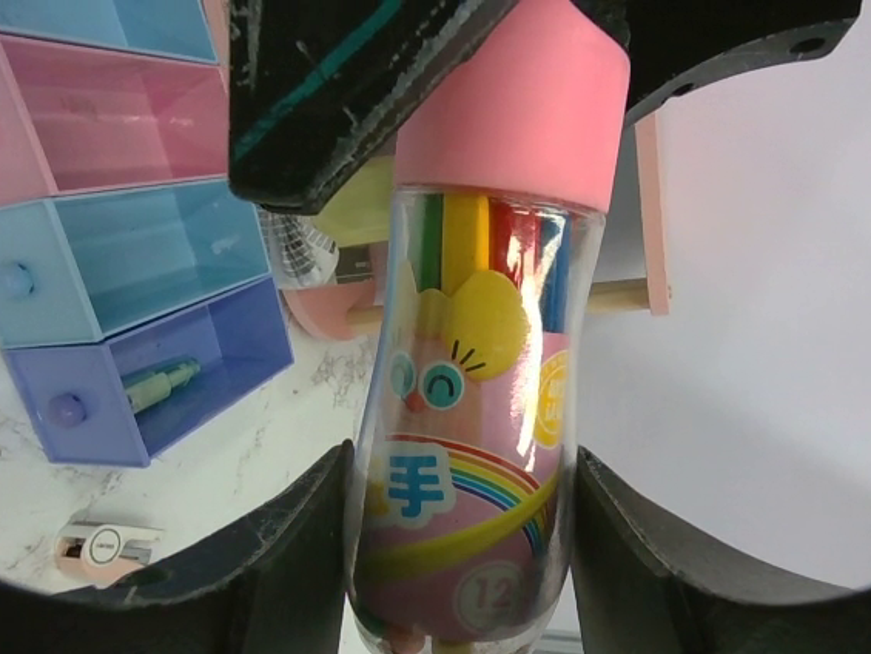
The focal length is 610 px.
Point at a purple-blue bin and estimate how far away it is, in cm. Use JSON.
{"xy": [71, 386], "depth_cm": 33.3}
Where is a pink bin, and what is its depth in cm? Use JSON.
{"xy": [74, 119], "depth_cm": 38.6}
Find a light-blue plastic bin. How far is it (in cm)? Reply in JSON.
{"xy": [54, 293], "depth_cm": 31.2}
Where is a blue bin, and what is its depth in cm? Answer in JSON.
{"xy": [150, 26], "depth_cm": 41.7}
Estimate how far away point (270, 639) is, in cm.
8.2
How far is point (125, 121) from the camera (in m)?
0.423
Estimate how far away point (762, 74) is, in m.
0.560
